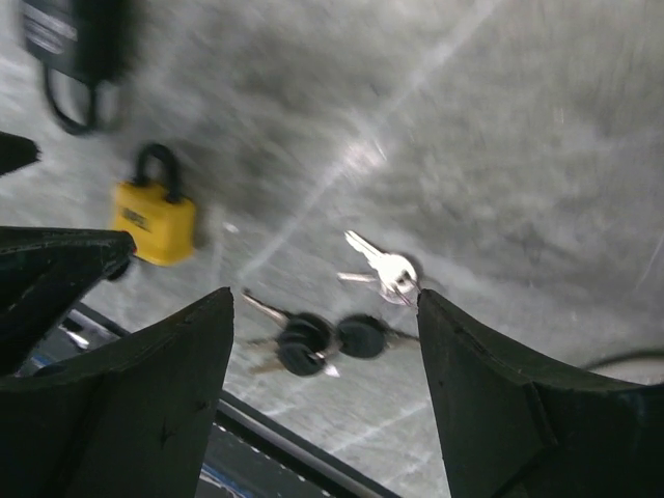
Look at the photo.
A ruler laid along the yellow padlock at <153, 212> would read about 6.6 centimetres.
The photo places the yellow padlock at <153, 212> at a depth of 21.9 centimetres.
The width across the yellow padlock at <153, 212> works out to 4.5 centimetres.
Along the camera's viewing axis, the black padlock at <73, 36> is 19.4 centimetres out.
